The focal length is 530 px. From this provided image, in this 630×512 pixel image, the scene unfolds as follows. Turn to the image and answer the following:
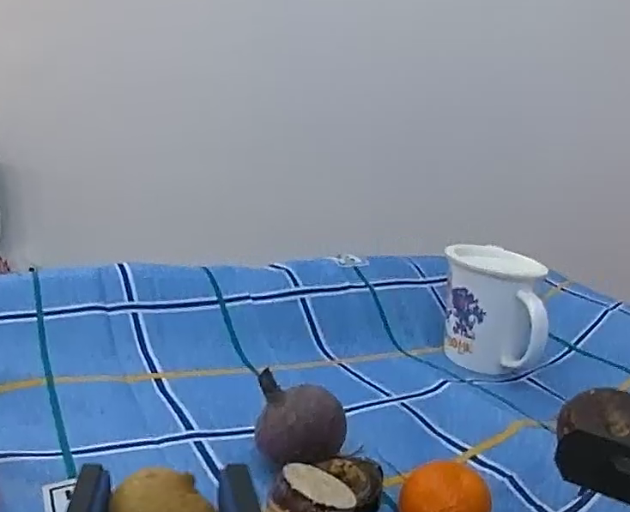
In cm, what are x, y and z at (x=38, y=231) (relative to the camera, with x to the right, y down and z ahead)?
(-92.3, -10.5, 160.3)

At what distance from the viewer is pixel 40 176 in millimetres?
1562

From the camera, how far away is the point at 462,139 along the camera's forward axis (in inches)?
52.54

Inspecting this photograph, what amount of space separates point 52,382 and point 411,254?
1180 millimetres

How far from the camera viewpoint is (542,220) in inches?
52.40

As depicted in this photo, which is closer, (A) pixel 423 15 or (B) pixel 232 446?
(B) pixel 232 446

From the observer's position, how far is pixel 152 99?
1453 millimetres

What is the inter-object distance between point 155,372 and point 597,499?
0.319 m

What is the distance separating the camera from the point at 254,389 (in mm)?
370

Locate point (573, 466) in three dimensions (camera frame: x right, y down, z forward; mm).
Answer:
(91, 62, 150)

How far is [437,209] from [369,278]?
90.7cm

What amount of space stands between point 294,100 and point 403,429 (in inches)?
46.73

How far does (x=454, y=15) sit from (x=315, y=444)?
51.69 inches

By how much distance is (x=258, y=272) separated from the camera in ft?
1.616

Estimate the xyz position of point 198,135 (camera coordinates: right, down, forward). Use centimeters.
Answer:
(-31.6, -35.1, 145.4)

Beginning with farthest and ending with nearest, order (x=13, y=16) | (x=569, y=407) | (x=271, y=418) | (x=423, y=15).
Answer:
(x=13, y=16), (x=423, y=15), (x=271, y=418), (x=569, y=407)

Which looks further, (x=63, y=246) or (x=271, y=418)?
(x=63, y=246)

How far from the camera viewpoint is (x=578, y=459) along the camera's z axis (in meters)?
0.149

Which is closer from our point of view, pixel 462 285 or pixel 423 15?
pixel 462 285

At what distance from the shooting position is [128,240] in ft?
5.084

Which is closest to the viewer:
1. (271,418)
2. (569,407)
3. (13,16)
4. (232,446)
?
(569,407)

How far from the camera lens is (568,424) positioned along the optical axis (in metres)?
0.158

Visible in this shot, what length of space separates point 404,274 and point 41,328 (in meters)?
0.363
